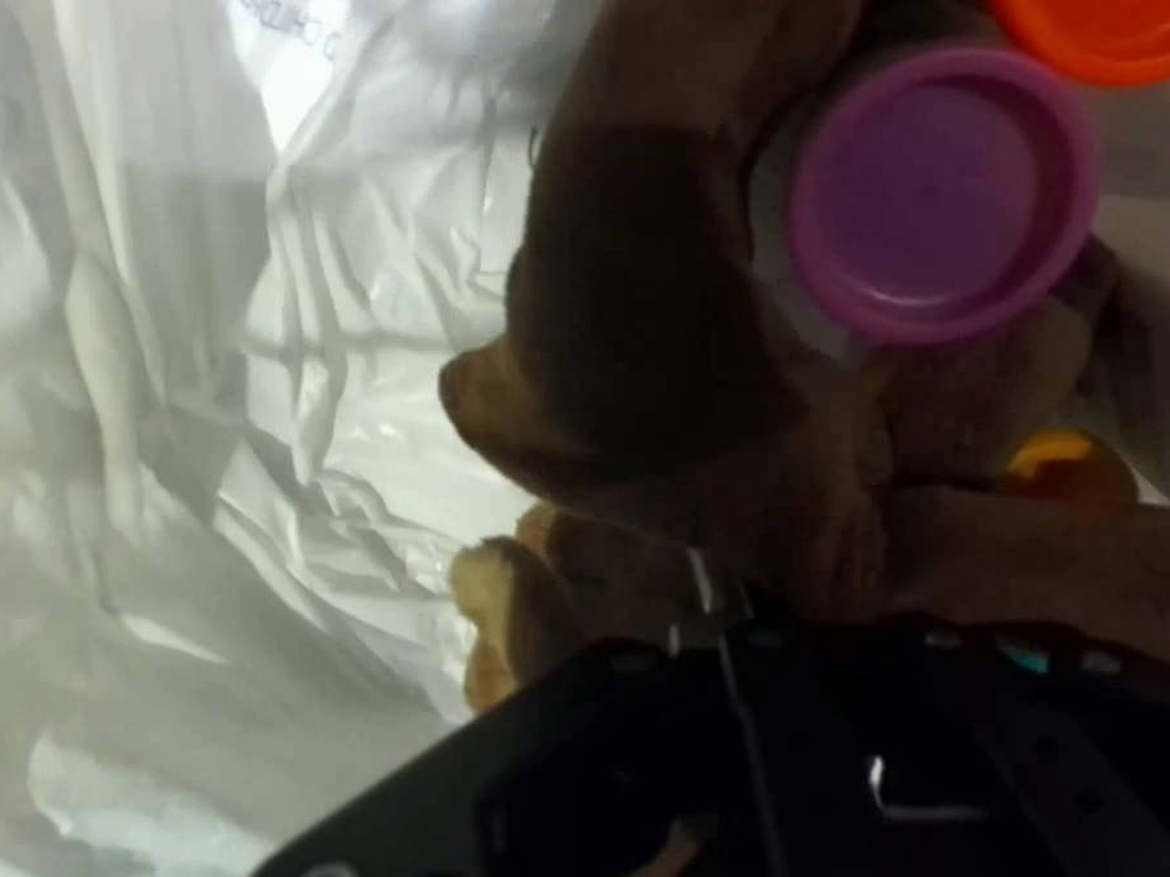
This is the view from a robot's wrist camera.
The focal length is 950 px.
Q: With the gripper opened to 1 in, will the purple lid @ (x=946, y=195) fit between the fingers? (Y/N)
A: N
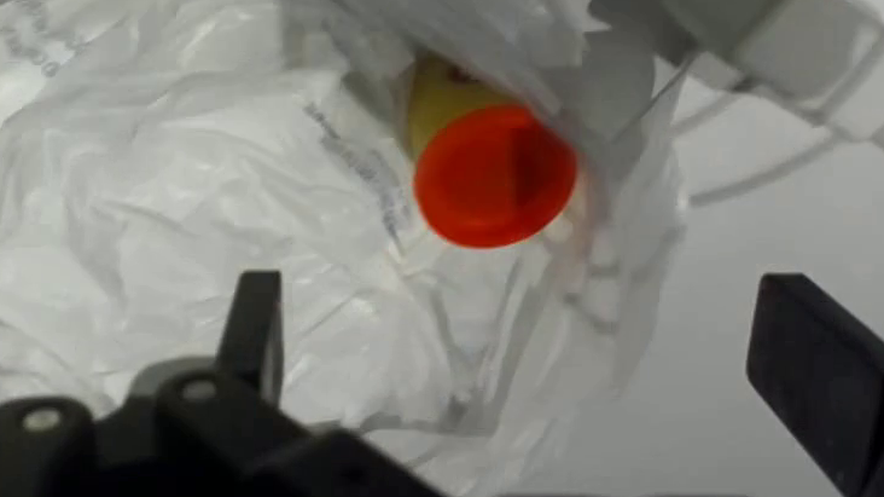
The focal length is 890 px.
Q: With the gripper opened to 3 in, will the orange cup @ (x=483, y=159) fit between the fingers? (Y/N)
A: Y
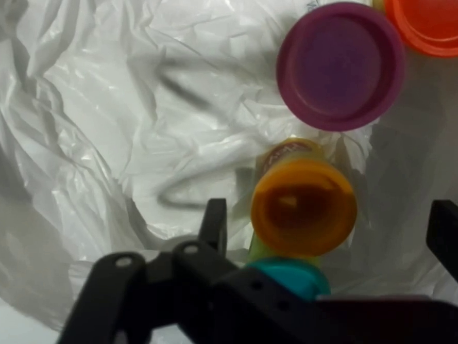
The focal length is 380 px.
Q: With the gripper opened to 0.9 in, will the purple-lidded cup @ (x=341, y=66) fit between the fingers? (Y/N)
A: N
